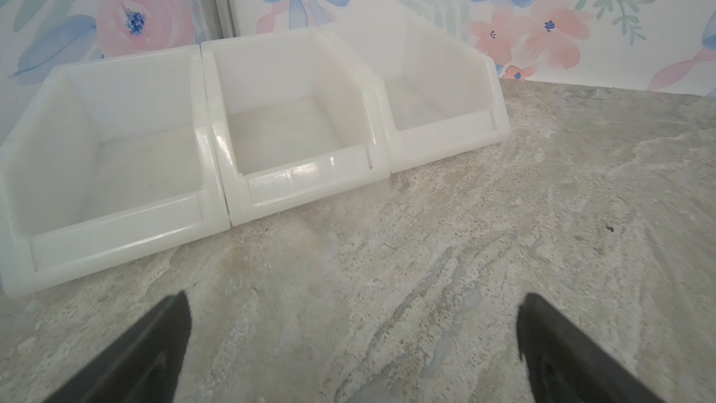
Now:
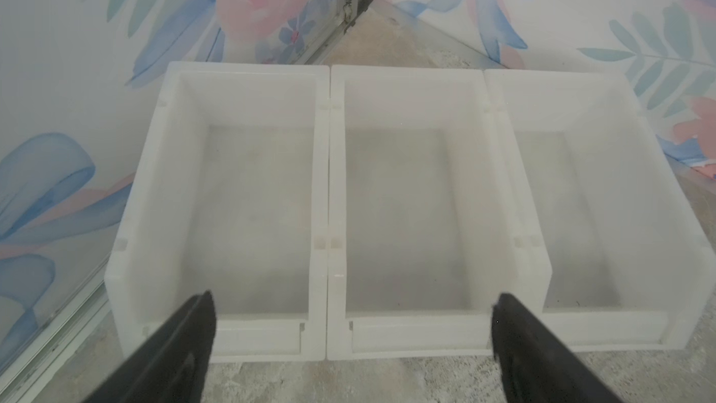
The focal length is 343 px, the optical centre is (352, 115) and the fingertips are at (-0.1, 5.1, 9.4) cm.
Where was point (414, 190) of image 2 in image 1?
[299, 132]
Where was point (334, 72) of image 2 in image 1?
[203, 45]
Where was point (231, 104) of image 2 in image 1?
[117, 103]
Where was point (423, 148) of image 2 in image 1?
[302, 108]
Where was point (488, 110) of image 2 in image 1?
[325, 39]
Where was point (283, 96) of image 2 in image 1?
[164, 81]
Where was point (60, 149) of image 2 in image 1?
out of view
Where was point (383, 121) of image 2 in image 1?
[261, 96]
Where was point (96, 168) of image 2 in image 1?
out of view
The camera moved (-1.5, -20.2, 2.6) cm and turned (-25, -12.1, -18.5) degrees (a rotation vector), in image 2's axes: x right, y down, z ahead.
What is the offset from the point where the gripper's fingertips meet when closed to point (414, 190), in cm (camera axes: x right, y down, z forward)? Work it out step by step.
In image 1: (299, 132)
Lens distortion: small
Without the rotation = (299, 132) rotated by (25, 12.1, 18.5) degrees = (393, -29)
Shift in y = -29 - 190 = -219 px
Pixels from centre = -29 - 115 = -144 px
Depth = (focal length * move down - pixels from centre * move ahead) / shift = (343 * (-20.2) - (-144) * 2.6) / (-219) = (-6928.6 - (-374.4)) / (-219) = -6554.2 / (-219) = 29.9 cm
Right of the camera: about 5.4 cm
Down from the camera: about 6.1 cm
Offset = (right, down, depth) - fingertips = (5.4, 6.1, 29.9) - (-0.1, 5.1, 9.4) = (5.5, 1.0, 20.5) cm
Between the fingers? no
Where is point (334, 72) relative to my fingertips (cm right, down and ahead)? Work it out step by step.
In image 1: (203, 45)
Lens distortion: small
Without the rotation = (203, 45) rotated by (25, 12.1, 18.5) degrees = (319, -169)
Shift in y = -169 - 72 = -241 px
Pixels from centre = -169 - 115 = -284 px
Depth = (focal length * move down - pixels from centre * move ahead) / shift = (343 * (-20.2) - (-284) * 2.6) / (-241) = (-6928.6 - (-738.4)) / (-241) = -6190.2 / (-241) = 25.7 cm
Right of the camera: about -1.4 cm
Down from the camera: about -3.0 cm
Offset = (right, down, depth) - fingertips = (-1.4, -3.0, 25.7) - (-0.1, 5.1, 9.4) = (-1.3, -8.1, 16.3) cm
Between the fingers? no
